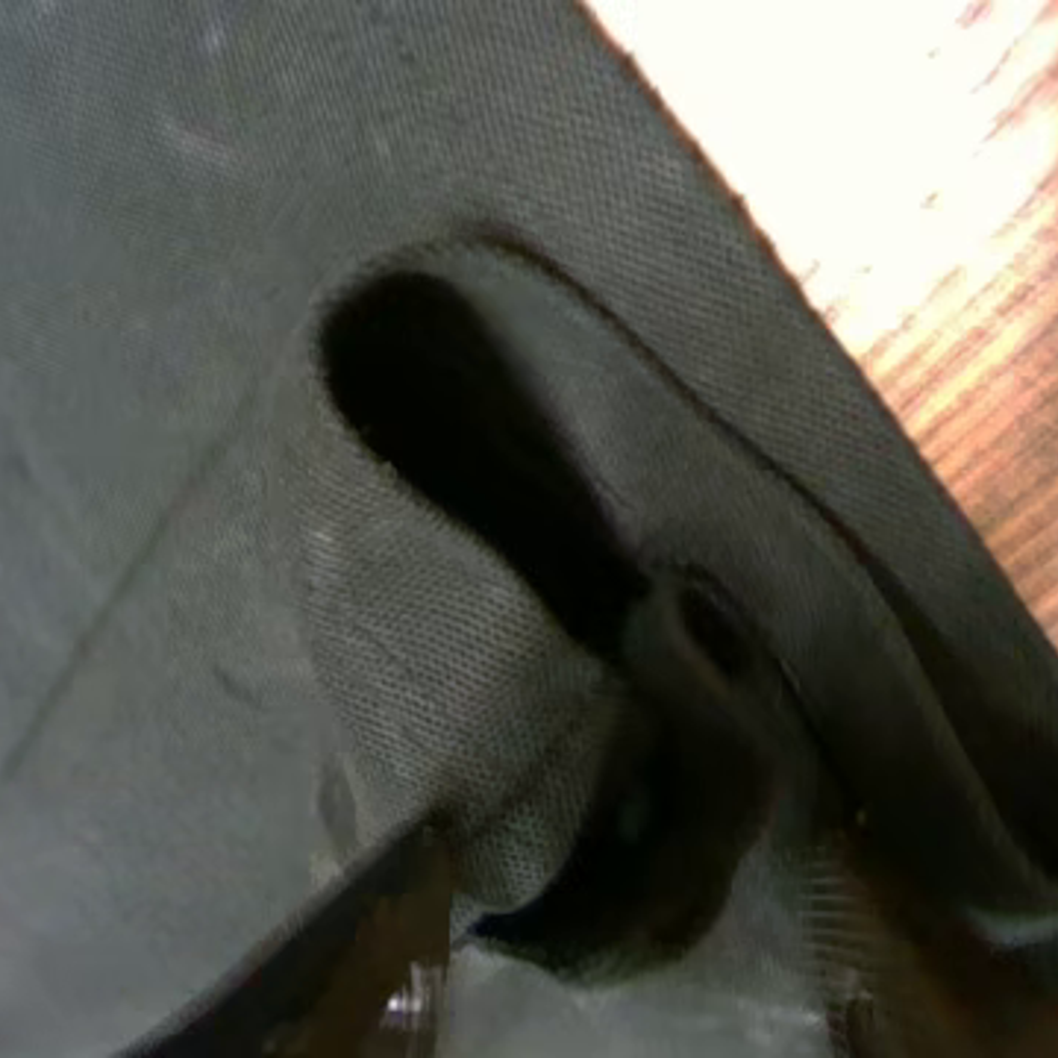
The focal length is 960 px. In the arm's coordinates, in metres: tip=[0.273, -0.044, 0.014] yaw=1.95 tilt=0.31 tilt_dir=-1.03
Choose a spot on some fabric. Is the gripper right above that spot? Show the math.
Fabric: at (104, 630)
Where the gripper would land: (654, 811)
Error right in the image: about -0.092 m
Error up in the image: about -0.006 m (measured in the arm's xy plane; from this camera angle, the point appears above the landing spot)
Image right, in the arm's axes = (cos(yaw), sin(yaw)) = (cos(1.95), sin(1.95)) = (-0.370, 0.929)
Image up, in the arm's axes = (-sin(yaw), cos(yaw)) = (-0.929, -0.370)
Move = error right * image right + error up * image up = -0.092 * (-0.370, 0.929) + (-0.006) * (-0.929, -0.370) = (0.040, -0.083) m
New position = tip + move = (0.273, -0.044) + (0.040, -0.083) = (0.313, -0.127) m
Length of the move = sqrt(0.040^2 + (-0.083)^2) = 0.092 m
Lined up (within 0.02 m)? 0.092 >= 0.02, so no
